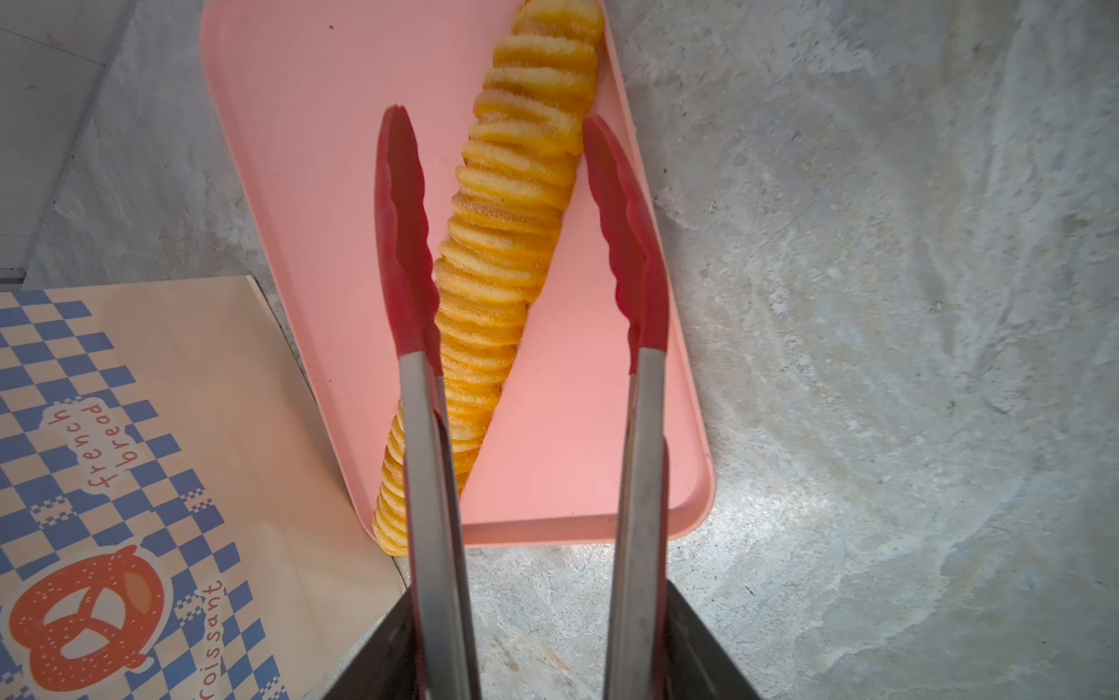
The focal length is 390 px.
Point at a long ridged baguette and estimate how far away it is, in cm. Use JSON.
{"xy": [522, 151], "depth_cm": 17.8}
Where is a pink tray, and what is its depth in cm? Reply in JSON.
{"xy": [309, 66], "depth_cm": 24.7}
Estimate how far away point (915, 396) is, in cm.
16.5
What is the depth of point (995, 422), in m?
0.16
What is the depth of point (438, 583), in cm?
7.6
